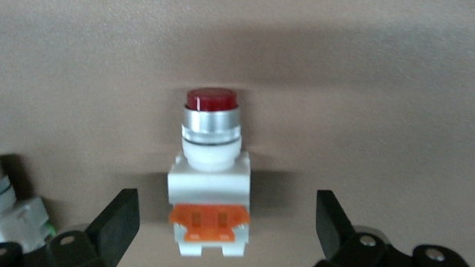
Reaching the red cap means the fingers travel 9 millimetres left, 62 millimetres up and 26 millimetres back.
